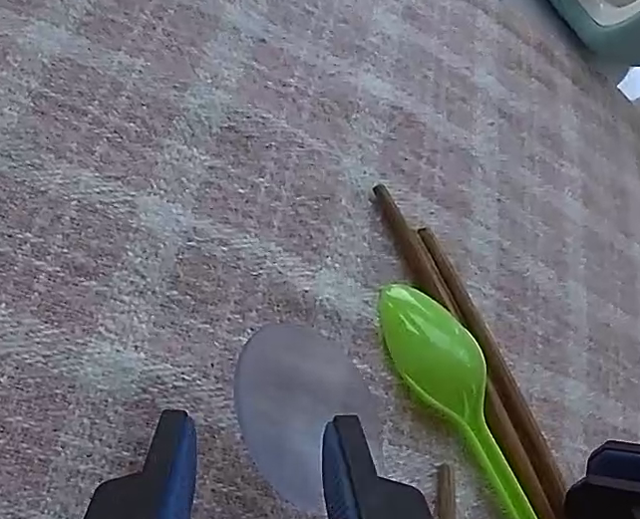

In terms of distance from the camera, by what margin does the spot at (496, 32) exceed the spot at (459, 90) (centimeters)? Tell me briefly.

The spot at (496, 32) sits 3.4 centimetres further back.

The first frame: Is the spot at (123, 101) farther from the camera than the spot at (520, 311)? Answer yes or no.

no

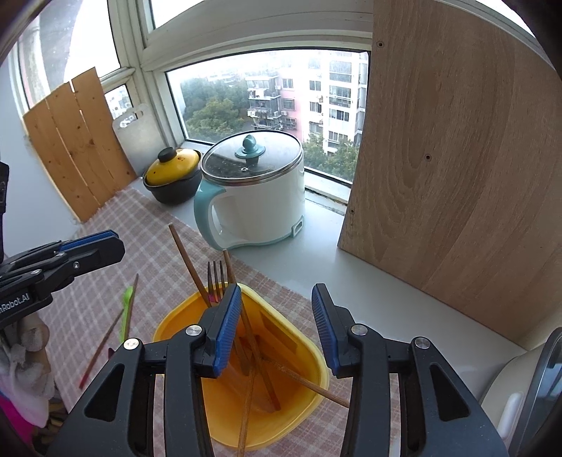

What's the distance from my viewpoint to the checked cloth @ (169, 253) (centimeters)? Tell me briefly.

About 40.1 centimetres.

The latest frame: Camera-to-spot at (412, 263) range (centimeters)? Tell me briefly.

The camera is 28.9 centimetres from the spot at (412, 263).

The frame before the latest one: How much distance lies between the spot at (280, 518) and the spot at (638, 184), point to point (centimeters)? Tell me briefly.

Just about 24.1 centimetres.

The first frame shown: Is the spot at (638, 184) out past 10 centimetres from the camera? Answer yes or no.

yes

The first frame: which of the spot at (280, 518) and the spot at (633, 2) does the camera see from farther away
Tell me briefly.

The spot at (633, 2), I'd say.

